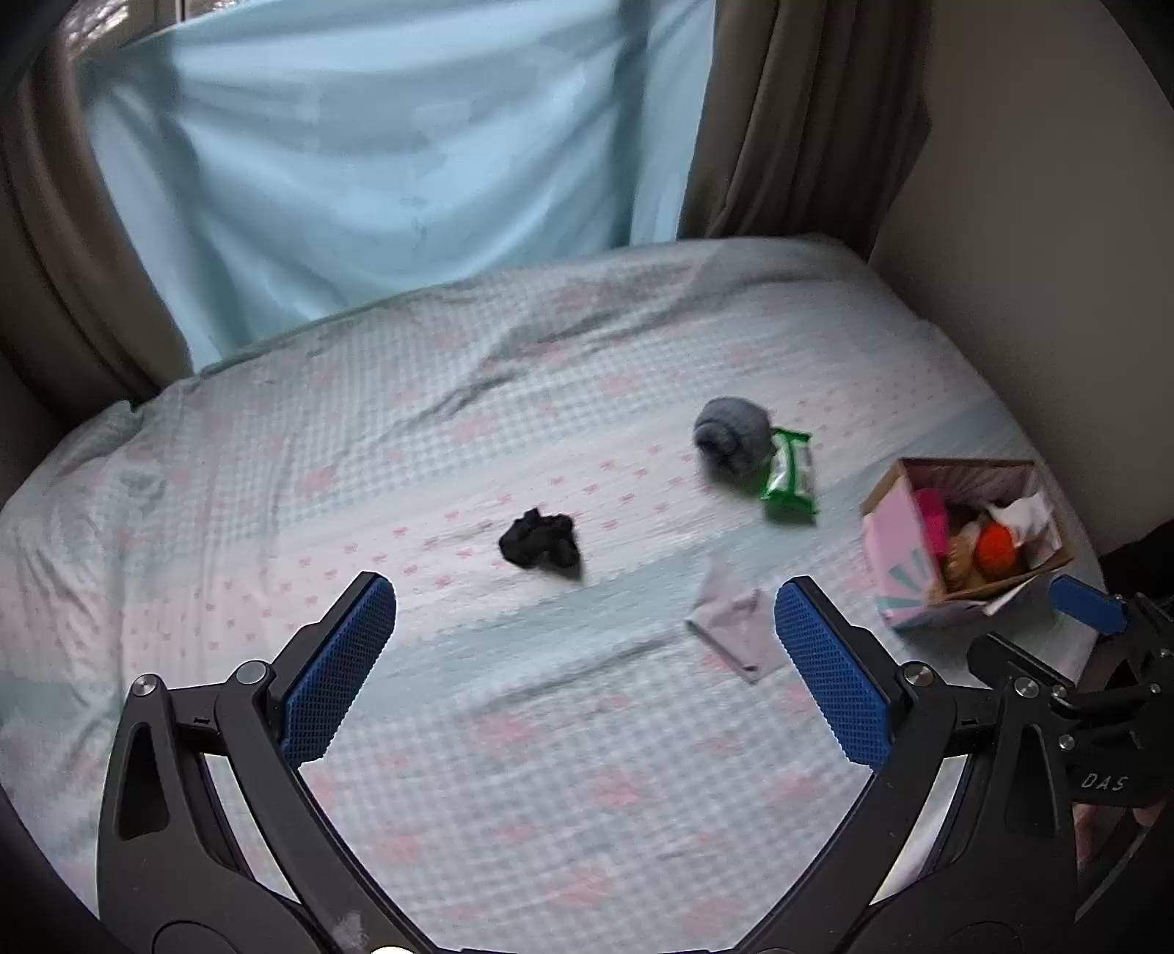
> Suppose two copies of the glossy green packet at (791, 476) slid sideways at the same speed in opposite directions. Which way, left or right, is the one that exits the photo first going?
right
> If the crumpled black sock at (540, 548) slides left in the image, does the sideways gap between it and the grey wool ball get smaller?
no
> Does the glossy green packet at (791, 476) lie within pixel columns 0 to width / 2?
no
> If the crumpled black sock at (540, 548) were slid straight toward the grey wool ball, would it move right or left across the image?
right
